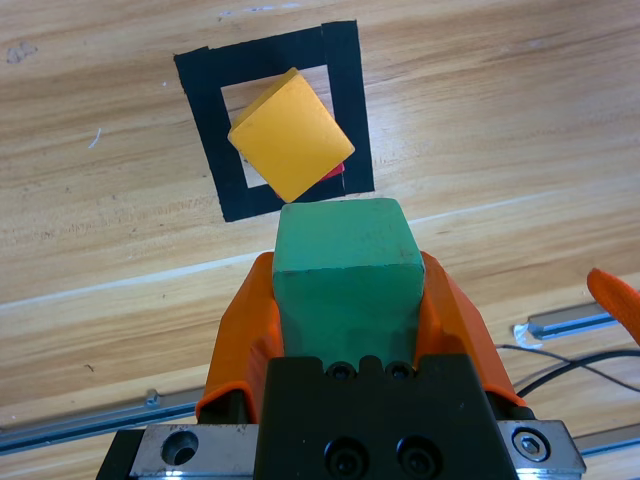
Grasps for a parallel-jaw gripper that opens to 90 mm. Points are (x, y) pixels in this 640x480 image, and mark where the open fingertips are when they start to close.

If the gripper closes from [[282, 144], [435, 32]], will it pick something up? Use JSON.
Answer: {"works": false, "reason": "finger_hits_object"}

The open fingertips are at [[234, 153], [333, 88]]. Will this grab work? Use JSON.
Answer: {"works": true}

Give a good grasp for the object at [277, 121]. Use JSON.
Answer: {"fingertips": [[241, 168], [340, 86]]}

